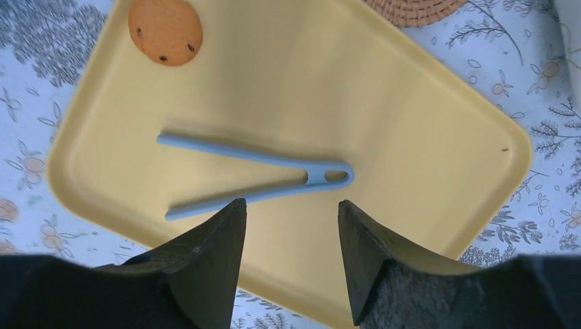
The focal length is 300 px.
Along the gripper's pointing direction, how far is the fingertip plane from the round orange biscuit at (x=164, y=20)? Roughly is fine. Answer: 0.10 m.
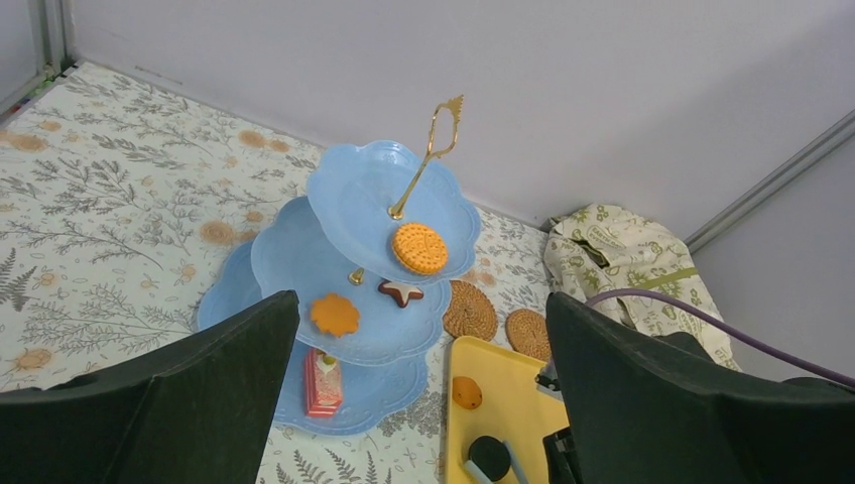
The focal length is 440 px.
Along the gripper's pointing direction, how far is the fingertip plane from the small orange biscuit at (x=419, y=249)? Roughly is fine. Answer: 0.14 m.
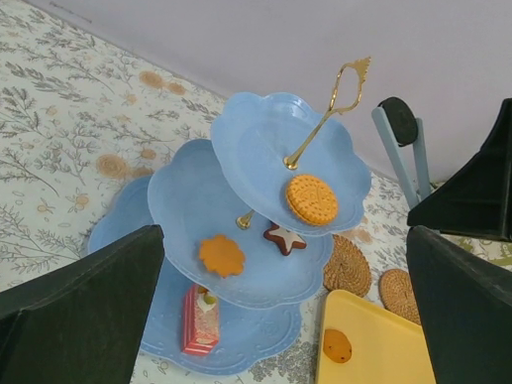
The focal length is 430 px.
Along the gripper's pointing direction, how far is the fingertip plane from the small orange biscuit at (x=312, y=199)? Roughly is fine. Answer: 0.13 m.
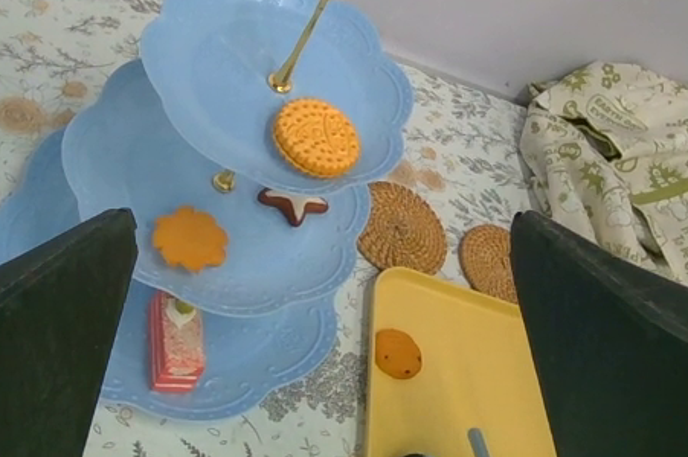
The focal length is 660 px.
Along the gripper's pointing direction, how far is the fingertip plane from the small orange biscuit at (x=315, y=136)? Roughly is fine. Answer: 0.14 m.
